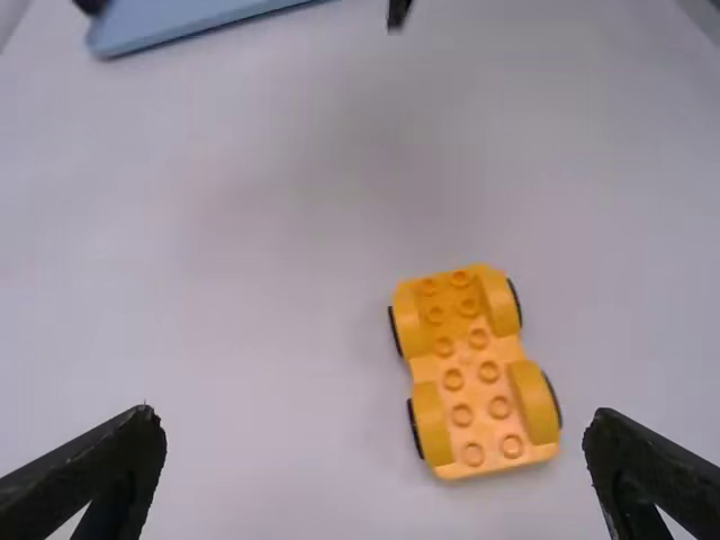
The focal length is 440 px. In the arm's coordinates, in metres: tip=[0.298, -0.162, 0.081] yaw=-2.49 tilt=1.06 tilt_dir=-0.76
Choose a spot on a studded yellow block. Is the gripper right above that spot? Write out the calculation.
Studded yellow block: pixel (484, 405)
Where the gripper would land: (442, 496)
Error right in the image ~ 0.023 m
Error up in the image ~ 0.032 m
Image right, in the arm's axes = (cos(yaw), sin(yaw)) = (cos(-2.49), sin(-2.49)) = (-0.795, -0.606)
Image up, in the arm's axes = (-sin(yaw), cos(yaw)) = (0.606, -0.795)
Move = error right * image right + error up * image up = 0.023 * (-0.795, -0.606) + 0.032 * (0.606, -0.795) = (0.001, -0.039) m
New position = tip + move = (0.298, -0.162) + (0.001, -0.039) = (0.299, -0.201) m
Distance to move = sqrt(0.001**2 + (-0.039)**2) = 0.039 m
Lined up (within 0.02 m)? 0.039 >= 0.02, so no
